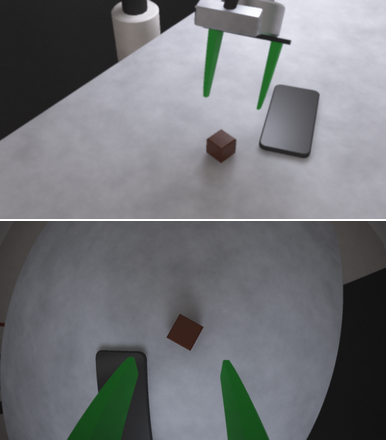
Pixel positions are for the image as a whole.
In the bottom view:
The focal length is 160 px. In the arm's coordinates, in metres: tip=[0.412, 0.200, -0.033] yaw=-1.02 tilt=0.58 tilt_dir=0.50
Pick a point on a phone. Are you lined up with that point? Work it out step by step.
Phone: at (140, 396)
Spot straight below the gripper: (181, 358)
Gap right in the picture ~ -0.047 m
Gap up in the picture ~ -0.048 m
Picture right, in the arm's axes = (cos(yaw), sin(yaw)) = (cos(-1.02), sin(-1.02)) = (0.523, -0.852)
Picture up, in the arm's axes = (-sin(yaw), cos(yaw)) = (0.852, 0.523)
Move = gap right * picture right + gap up * picture up = -0.047 * (0.523, -0.852) + (-0.048) * (0.852, 0.523) = (-0.065, 0.015) m
Target = tip + move = (0.412, 0.200) + (-0.065, 0.015) = (0.347, 0.215) m
Distance to move = sqrt((-0.065)**2 + 0.015**2) = 0.067 m
Lined up (within 0.02 m)? 0.067 >= 0.02, so no
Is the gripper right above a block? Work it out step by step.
Block: at (185, 332)
Spot straight below the gripper: (181, 358)
Gap right in the picture ~ 0.005 m
Gap up in the picture ~ 0.030 m
Picture right, in the arm's axes = (cos(yaw), sin(yaw)) = (cos(-1.02), sin(-1.02)) = (0.523, -0.852)
Picture up, in the arm's axes = (-sin(yaw), cos(yaw)) = (0.852, 0.523)
Move = gap right * picture right + gap up * picture up = 0.005 * (0.523, -0.852) + 0.030 * (0.852, 0.523) = (0.028, 0.011) m
Target = tip + move = (0.412, 0.200) + (0.028, 0.011) = (0.440, 0.211) m
Distance to move = sqrt(0.028**2 + 0.011**2) = 0.030 m
Lined up (within 0.02 m)? 0.030 >= 0.02, so no
